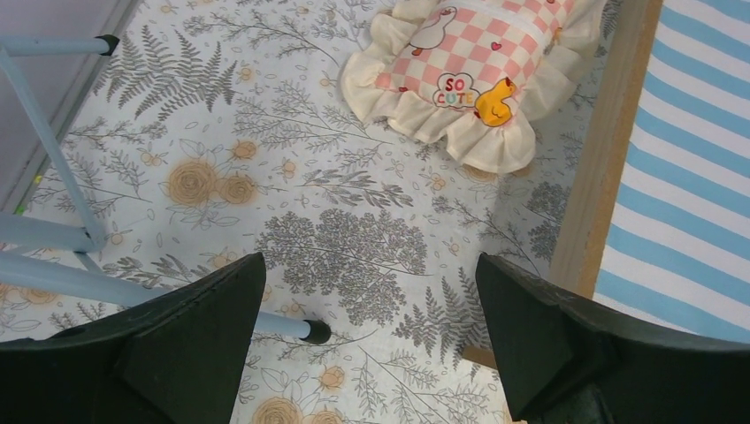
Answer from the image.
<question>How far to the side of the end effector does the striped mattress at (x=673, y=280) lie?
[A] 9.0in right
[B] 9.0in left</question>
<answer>A</answer>
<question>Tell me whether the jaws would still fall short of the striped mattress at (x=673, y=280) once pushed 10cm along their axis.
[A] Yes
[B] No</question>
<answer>B</answer>
